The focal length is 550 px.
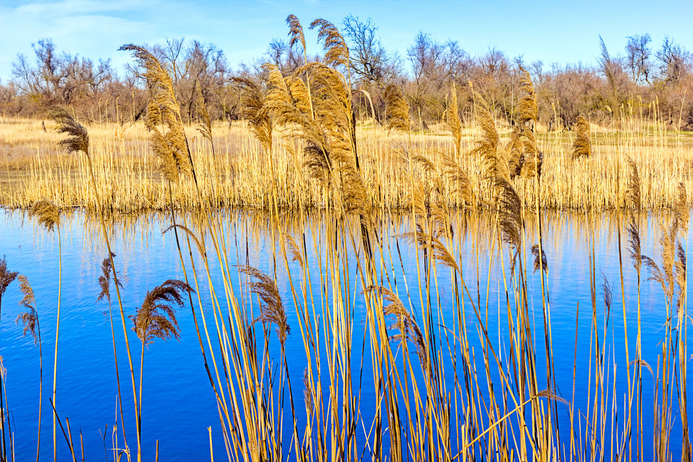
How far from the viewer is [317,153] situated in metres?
1.96

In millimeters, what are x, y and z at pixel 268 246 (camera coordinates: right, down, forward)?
(-1153, 234, 8141)

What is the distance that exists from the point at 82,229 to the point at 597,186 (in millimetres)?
8855

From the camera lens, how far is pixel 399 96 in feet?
7.64

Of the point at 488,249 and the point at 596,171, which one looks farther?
the point at 596,171

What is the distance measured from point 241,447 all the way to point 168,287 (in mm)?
717

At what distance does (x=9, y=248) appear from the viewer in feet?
27.0

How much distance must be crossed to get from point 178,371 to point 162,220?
6.20 meters

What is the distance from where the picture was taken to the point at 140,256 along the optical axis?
785cm

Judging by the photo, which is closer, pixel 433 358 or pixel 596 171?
pixel 433 358

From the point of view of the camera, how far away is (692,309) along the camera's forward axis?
526cm

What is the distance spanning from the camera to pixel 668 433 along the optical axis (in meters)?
2.39

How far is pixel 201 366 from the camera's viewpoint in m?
4.76

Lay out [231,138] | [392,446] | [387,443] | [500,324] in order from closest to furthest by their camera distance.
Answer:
[392,446], [387,443], [500,324], [231,138]

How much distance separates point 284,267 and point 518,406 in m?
5.11

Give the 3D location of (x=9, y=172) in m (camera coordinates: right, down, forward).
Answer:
(-9.91, -1.72, 16.25)

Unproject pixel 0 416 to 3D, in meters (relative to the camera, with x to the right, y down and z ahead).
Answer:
(-1.41, 0.76, 2.26)

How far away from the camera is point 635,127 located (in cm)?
886

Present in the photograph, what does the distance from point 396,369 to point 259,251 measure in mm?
5881

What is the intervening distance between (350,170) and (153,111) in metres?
1.03

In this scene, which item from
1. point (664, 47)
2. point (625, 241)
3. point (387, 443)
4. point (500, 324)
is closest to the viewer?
point (387, 443)

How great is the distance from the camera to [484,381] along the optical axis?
421 cm

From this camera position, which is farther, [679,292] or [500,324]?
[500,324]
